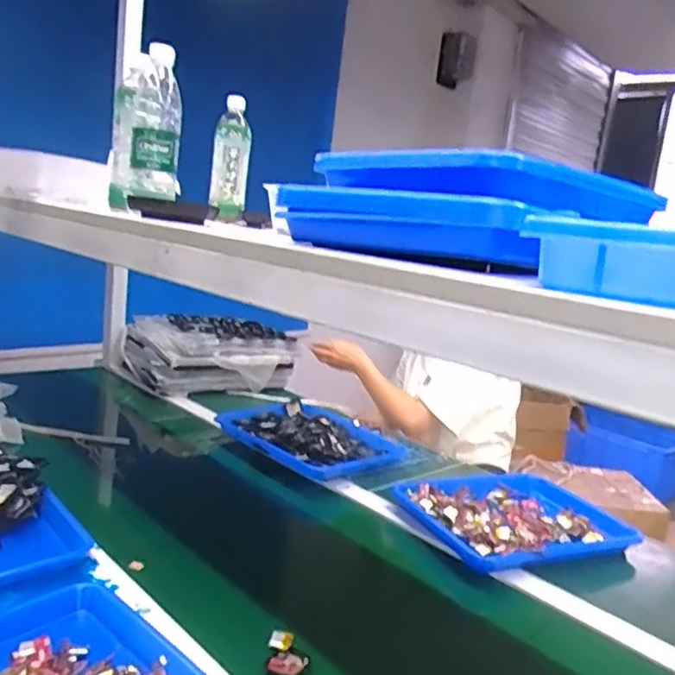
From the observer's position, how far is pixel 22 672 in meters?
0.550

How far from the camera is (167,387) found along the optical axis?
4.535 feet

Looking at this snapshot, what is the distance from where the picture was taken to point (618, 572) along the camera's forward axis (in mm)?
905

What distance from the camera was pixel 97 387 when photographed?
1.502 metres

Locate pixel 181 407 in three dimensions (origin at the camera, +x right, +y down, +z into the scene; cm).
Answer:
(-34.8, 15.7, 140.2)

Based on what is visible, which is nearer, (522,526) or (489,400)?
(522,526)

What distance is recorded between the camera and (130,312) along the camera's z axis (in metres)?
1.543

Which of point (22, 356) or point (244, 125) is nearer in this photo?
point (244, 125)

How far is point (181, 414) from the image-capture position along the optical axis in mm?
1419

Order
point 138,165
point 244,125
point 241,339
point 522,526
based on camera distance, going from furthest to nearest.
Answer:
point 241,339 > point 244,125 > point 522,526 > point 138,165

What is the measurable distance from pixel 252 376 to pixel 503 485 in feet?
2.178

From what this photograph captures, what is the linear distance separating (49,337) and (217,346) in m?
0.906

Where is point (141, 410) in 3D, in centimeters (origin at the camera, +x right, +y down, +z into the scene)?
(-48.0, 17.9, 154.3)

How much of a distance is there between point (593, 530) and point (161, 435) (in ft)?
3.033

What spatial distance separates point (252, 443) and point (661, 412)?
89.3 cm

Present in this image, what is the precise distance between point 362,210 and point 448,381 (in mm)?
917

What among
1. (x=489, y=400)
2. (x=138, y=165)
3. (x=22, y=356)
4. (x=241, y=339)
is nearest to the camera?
(x=138, y=165)

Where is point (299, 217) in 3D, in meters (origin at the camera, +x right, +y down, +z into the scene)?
(-0.033, -0.104, 0.544)

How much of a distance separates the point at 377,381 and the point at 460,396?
184 mm

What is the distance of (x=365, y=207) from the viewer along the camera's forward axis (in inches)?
19.66

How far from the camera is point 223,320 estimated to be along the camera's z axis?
1.622 m

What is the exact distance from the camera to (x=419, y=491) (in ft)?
3.168

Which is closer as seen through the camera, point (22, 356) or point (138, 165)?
point (138, 165)
